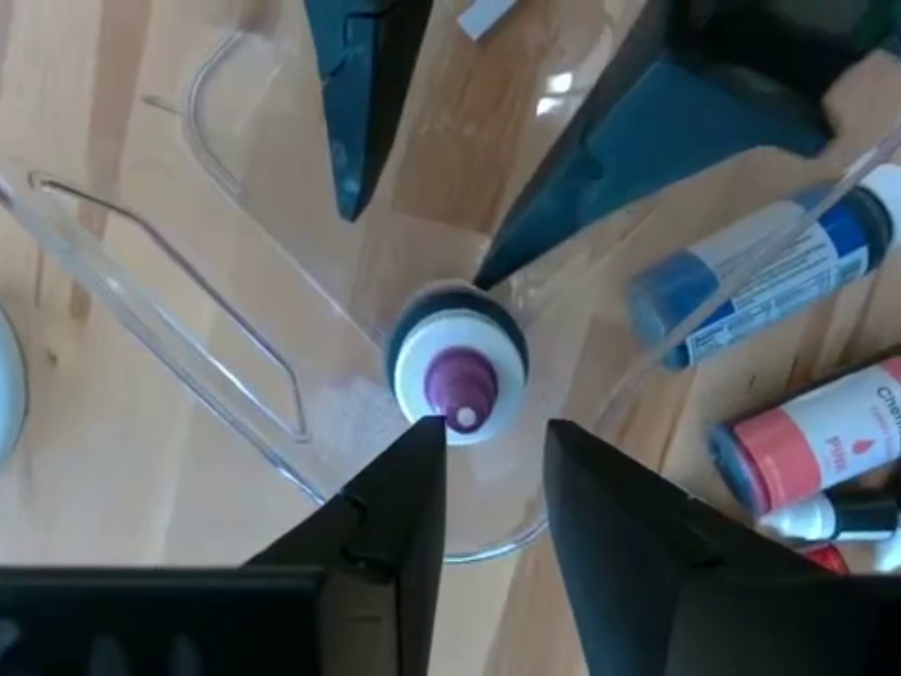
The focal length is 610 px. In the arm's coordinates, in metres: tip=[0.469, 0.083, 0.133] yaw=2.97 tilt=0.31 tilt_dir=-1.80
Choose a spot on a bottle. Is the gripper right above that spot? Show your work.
Bottle: at (883, 406)
Spot straight below the gripper: (474, 381)
Error right in the picture ≈ 0.131 m
Error up in the picture ≈ -0.005 m
Picture right, in the arm's axes = (cos(yaw), sin(yaw)) = (cos(2.97), sin(2.97)) = (-0.985, 0.171)
Picture up, in the arm's axes = (-sin(yaw), cos(yaw)) = (-0.171, -0.985)
Move = error right · picture right + error up · picture up = 0.131 · (-0.985, 0.171) + (-0.005) · (-0.171, -0.985) = (-0.128, 0.027) m
New position = tip + move = (0.469, 0.083) + (-0.128, 0.027) = (0.341, 0.110) m
Length of the move = √((-0.128)² + 0.027²) = 0.131 m
Lined up (within 0.02 m)? 0.131 ≥ 0.02, so no
